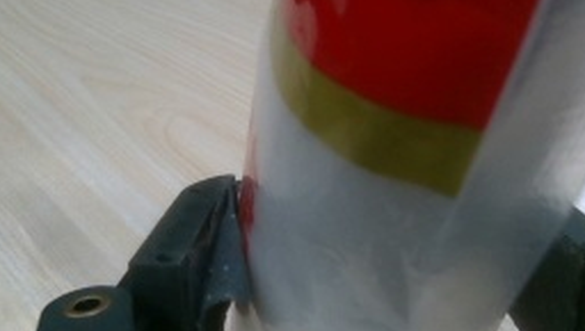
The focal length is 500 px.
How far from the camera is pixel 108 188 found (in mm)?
253

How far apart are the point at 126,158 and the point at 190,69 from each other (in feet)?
0.360

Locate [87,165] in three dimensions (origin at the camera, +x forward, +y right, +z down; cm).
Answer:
(26.9, -10.8, 0.0)

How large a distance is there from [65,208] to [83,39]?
20.5 cm

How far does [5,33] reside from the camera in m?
0.407

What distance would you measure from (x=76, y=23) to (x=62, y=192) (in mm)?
229

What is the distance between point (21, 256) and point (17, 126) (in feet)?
0.369

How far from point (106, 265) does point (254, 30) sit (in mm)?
260

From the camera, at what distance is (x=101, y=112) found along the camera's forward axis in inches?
12.27

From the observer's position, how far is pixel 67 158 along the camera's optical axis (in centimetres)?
27.4

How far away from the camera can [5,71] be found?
1.166 feet

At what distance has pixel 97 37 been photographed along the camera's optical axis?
15.91 inches

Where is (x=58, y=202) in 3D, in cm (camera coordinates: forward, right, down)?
(24.5, -11.3, 1.8)

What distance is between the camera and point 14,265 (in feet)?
0.697

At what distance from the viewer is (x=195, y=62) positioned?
0.369m

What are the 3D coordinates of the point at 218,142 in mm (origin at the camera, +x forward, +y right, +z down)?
(287, -42, -13)

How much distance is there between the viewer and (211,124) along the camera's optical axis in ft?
0.988
